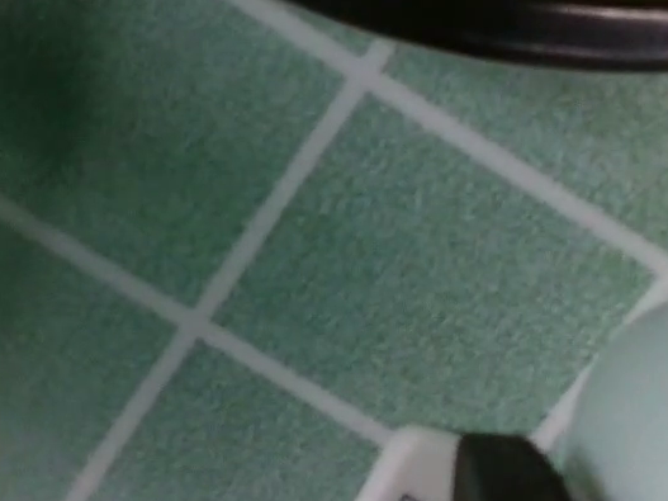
Is the point at [342, 204] or is the point at [639, 29] the farther one from the camera? Format: JSON
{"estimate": "point at [342, 204]"}

Need depth of the point at [502, 90] from the camera. (Unit: inches) Format: JSON
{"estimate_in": 5.7}

Tell me the distance between the camera and the point at [22, 187]. (Unit: inches) Format: JSON
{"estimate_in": 5.6}

Estimate depth: the point at [373, 12]. (Unit: inches) Format: JSON
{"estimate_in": 4.6}

Quick check: how far is the point at [639, 29] from the point at [491, 183], in inches? Format: JSON
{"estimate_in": 1.3}

Does the gap between the lens and the point at [157, 444] exceed 10 inches? Format: JSON
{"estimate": false}

